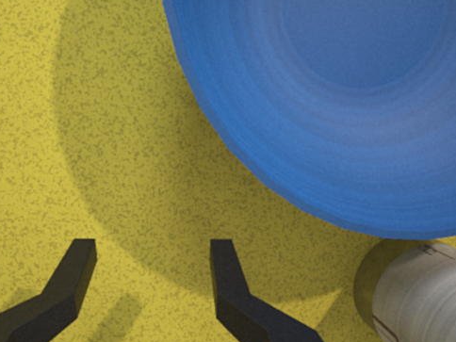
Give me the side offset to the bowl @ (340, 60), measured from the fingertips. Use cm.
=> Should be 8.4 cm to the right.
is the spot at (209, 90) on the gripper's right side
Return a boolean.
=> True
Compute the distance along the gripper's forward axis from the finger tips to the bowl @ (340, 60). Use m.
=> Estimated 0.057 m.
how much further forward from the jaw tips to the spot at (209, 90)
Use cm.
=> That'd be 1.4 cm.
